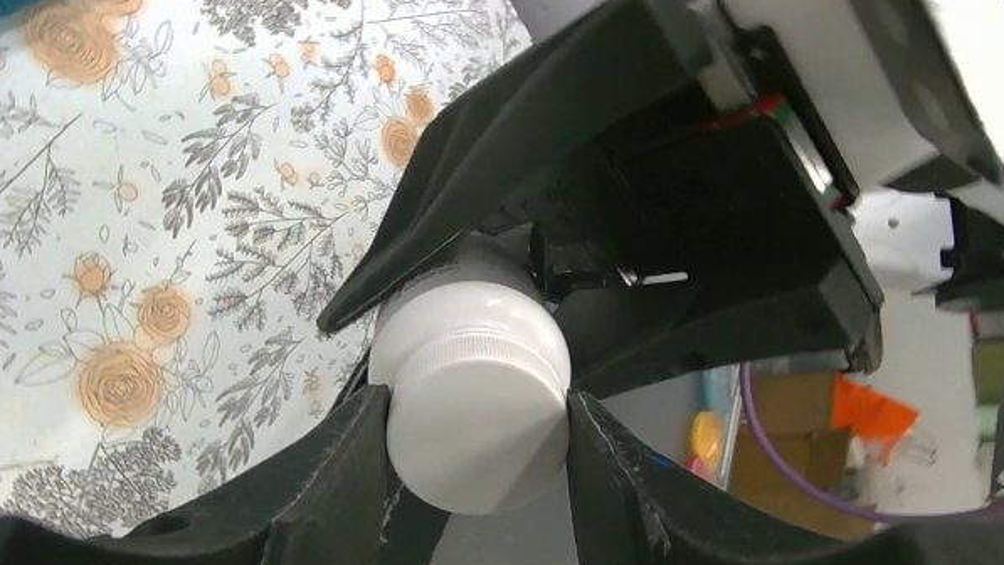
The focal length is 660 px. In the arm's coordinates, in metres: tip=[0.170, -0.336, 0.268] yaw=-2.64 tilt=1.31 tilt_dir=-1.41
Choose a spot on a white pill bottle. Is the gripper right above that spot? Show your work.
White pill bottle: pixel (470, 352)
Where the gripper would land: (478, 403)
Gap right in the picture ≈ -0.016 m
Gap up in the picture ≈ 0.009 m
Picture right, in the arm's axes = (cos(yaw), sin(yaw)) = (cos(-2.64), sin(-2.64)) = (-0.877, -0.481)
Picture up, in the arm's axes = (-sin(yaw), cos(yaw)) = (0.481, -0.877)
Move = gap right * picture right + gap up * picture up = -0.016 * (-0.877, -0.481) + 0.009 * (0.481, -0.877) = (0.018, 0.000) m
Target = tip + move = (0.170, -0.336) + (0.018, 0.000) = (0.188, -0.336) m
Distance to move = sqrt(0.018^2 + 0.000^2) = 0.018 m
Lined up (within 0.02 m)? 0.018 < 0.02, so yes
